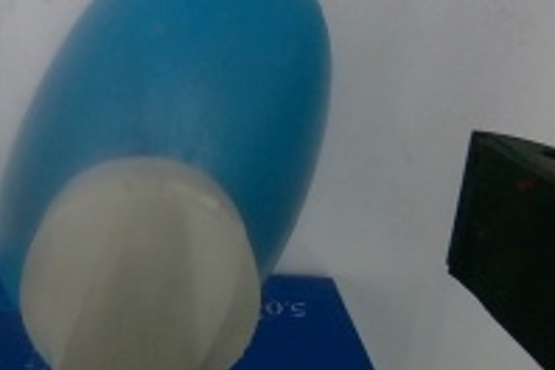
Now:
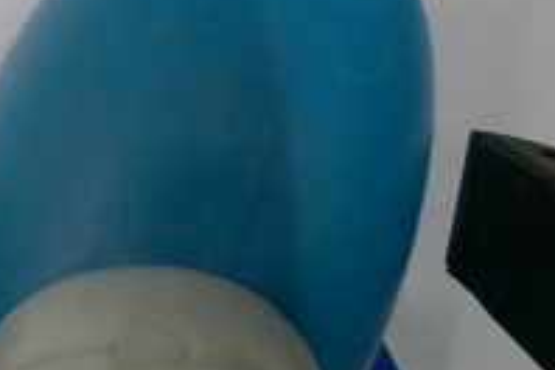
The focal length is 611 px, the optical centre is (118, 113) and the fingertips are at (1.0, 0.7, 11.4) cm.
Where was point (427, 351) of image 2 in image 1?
[391, 329]
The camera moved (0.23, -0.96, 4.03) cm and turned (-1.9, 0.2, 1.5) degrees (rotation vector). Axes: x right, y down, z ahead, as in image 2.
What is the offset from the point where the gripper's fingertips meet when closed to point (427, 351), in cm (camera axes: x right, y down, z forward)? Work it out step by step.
Same point in image 1: (391, 329)
Lens distortion: small
With the camera's turn undone = (391, 329) rotated by (1.9, -0.2, -1.5) degrees = (391, 299)
Shift in y = 299 - 351 = -52 px
Pixels from centre = 299 - 113 = 186 px
Depth = (focal length * move down - pixels from centre * move ahead) / shift = (611 * (-0.96) - 186 * 4.03) / (-52) = (-586.56 - 749.58) / (-52) = -1336.14 / (-52) = 25.7 cm
Right of the camera ~ 13.1 cm
Down from the camera ~ 10.2 cm
From the fingertips = (right, down, depth) - fingertips = (13.1, 10.2, 25.7) - (1.0, 0.7, 11.4) = (12.1, 9.5, 14.3) cm
Between the fingers? no
